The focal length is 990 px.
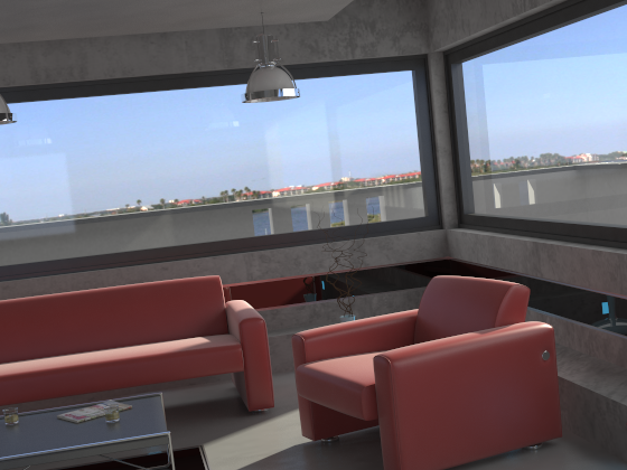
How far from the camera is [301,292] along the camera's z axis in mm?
8290

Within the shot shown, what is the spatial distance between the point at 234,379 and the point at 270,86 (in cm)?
224

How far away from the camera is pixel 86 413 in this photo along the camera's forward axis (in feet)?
17.4

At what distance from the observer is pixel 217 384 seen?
25.5 feet

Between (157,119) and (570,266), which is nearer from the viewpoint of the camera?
(570,266)

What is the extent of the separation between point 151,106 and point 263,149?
0.97 meters

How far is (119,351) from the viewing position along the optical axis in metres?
6.67

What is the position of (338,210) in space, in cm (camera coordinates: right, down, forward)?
(22, -20, 847)

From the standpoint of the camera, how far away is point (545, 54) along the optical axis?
6618mm

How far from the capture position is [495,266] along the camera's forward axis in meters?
7.43

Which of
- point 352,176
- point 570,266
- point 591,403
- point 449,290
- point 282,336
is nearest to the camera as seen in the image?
point 591,403

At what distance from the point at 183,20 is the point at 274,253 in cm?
233

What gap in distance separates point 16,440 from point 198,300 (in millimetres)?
2495

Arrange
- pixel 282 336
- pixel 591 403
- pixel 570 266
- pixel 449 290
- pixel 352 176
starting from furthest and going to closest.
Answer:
1. pixel 352 176
2. pixel 282 336
3. pixel 570 266
4. pixel 449 290
5. pixel 591 403

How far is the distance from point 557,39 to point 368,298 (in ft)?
9.49

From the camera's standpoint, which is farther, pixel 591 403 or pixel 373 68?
pixel 373 68

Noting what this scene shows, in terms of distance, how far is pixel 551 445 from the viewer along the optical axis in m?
5.26

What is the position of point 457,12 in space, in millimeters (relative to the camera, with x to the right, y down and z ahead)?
(1103, -1698, 7646)

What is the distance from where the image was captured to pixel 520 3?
648 cm

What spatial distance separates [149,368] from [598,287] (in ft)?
9.37

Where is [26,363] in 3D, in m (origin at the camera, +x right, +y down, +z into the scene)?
(-1.91, 0.86, 6.65)

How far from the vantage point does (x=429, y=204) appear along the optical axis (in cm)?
856

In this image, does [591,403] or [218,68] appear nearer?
[591,403]
